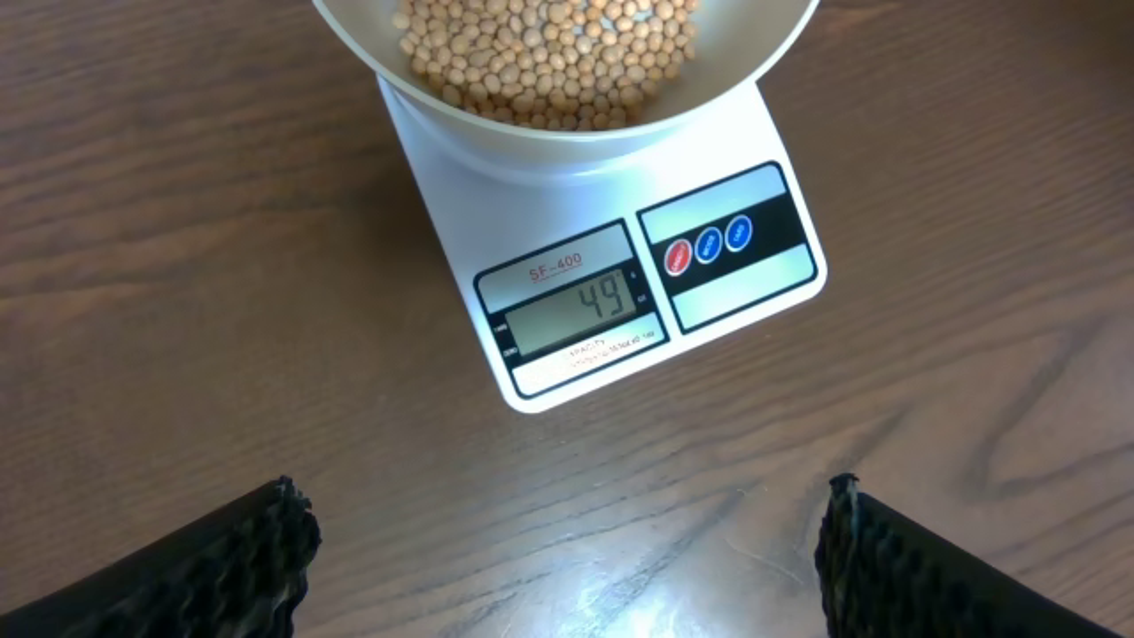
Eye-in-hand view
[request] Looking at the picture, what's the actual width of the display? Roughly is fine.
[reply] 2 centimetres
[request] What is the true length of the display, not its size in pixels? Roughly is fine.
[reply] 5 centimetres
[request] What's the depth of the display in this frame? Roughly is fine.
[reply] 24 centimetres
